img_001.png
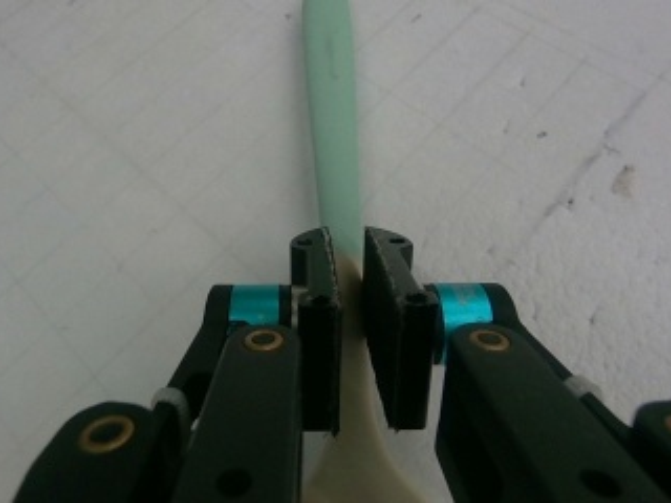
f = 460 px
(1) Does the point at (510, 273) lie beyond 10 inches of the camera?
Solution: nope
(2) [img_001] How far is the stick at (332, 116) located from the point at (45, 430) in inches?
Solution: ~4.7 inches
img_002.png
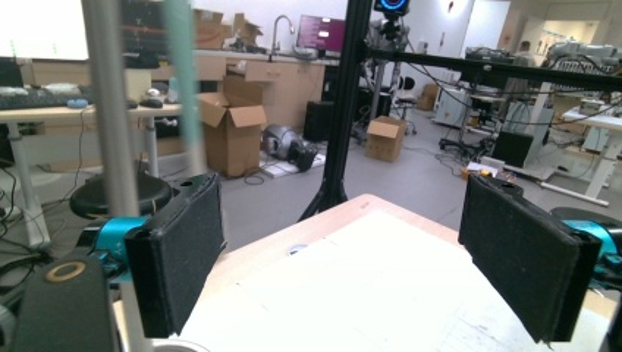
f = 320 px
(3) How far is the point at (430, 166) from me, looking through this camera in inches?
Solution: ~121.4 inches
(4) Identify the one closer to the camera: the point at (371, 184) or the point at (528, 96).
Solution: the point at (371, 184)
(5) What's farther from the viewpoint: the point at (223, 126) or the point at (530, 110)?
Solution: the point at (530, 110)
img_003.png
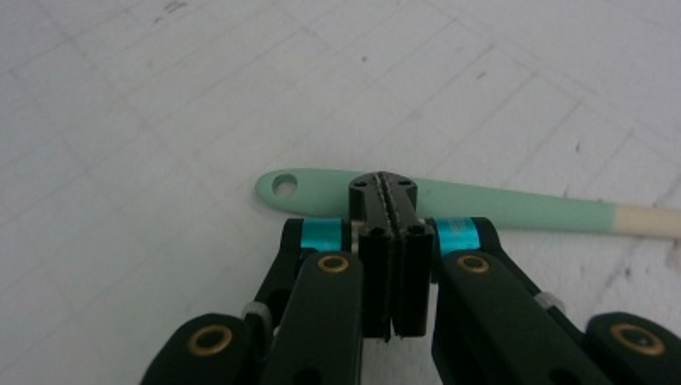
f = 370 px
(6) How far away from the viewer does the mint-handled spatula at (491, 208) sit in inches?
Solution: ~3.9 inches
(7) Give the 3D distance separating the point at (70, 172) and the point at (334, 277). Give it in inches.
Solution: ~4.2 inches
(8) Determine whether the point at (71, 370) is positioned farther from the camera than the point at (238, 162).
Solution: nope
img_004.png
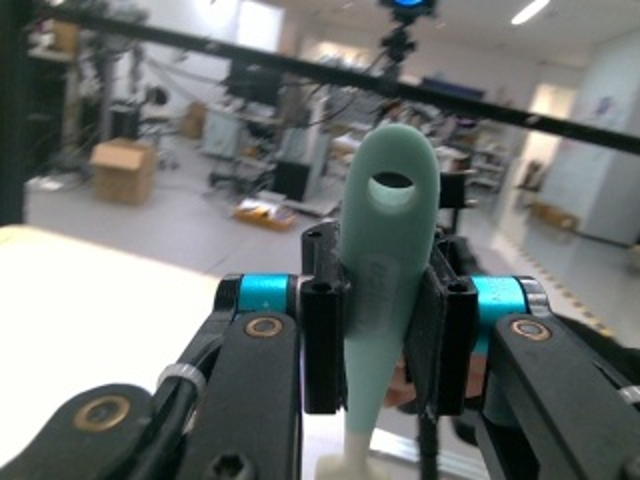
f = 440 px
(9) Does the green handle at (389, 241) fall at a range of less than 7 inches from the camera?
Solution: yep
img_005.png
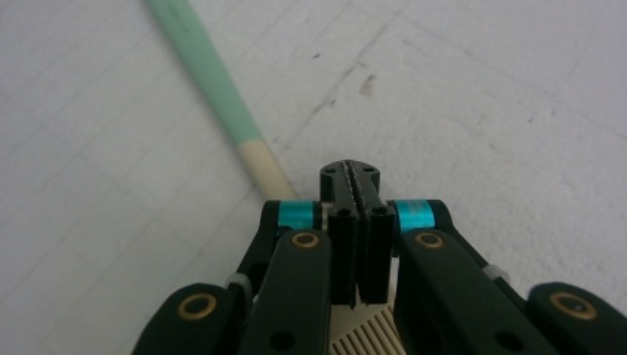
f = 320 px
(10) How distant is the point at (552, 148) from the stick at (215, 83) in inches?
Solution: ~5.3 inches
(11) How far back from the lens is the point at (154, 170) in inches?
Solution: ~4.6 inches
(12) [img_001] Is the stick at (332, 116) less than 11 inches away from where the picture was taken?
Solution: yep
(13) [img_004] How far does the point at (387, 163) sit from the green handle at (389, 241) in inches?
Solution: ~0.6 inches
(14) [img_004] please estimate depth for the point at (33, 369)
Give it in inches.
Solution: ~15.0 inches
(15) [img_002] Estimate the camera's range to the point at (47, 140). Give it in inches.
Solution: ~62.0 inches
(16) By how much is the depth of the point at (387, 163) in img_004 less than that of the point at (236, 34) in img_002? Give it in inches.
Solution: 113.0 inches
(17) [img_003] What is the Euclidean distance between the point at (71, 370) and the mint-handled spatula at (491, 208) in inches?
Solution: ~4.7 inches
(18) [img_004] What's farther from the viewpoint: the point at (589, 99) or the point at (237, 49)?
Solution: the point at (589, 99)
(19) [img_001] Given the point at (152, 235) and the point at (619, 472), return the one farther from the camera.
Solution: the point at (152, 235)
